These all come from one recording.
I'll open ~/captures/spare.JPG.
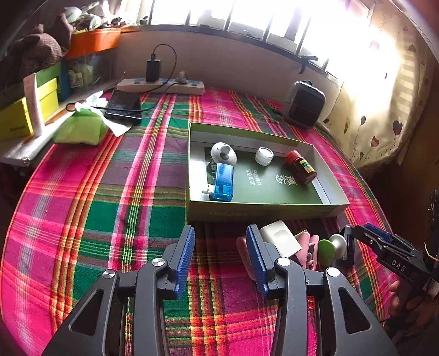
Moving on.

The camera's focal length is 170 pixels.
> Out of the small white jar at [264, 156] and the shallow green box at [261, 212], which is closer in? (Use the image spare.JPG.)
The shallow green box
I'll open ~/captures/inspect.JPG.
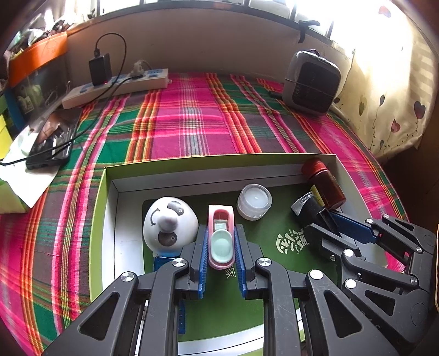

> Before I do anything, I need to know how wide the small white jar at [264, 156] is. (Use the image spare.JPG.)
2.8 cm
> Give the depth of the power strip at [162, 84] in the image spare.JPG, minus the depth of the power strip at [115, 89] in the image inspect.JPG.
15.1 cm
